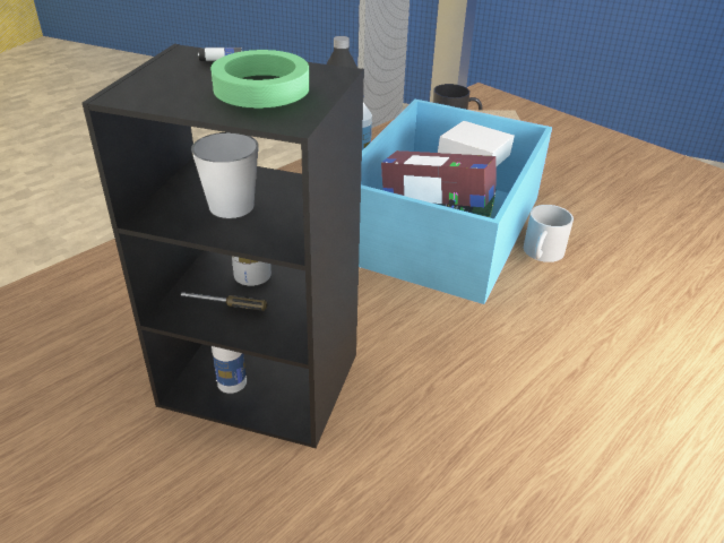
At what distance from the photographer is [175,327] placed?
0.87 metres

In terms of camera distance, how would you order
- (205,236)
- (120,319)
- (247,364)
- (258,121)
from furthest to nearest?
(120,319) > (247,364) > (205,236) > (258,121)

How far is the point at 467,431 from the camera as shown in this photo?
3.118 feet

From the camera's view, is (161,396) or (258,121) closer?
(258,121)

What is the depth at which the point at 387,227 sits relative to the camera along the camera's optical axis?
1.17 m

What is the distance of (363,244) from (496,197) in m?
0.39

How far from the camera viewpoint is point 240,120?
66.4 centimetres

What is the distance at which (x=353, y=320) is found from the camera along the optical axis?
99.5 centimetres

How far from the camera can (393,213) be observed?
1149 mm

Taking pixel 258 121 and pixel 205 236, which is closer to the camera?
pixel 258 121

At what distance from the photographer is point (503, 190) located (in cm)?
147.6

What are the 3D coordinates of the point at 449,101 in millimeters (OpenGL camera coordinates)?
(214, 415, -1627)

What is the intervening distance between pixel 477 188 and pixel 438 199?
7.8cm

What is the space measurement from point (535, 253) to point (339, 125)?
62.5cm

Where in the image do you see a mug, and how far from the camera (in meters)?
(546, 236), 1.246 meters

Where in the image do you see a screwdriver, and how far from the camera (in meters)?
(235, 301), 0.897 meters

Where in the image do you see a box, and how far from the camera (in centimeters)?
(476, 141), 130.1 centimeters

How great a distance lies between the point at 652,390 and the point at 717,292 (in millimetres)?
319

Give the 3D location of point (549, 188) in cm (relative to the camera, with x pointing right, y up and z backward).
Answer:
(42.1, 18.7, -150.2)

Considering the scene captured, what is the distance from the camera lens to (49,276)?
3.957ft
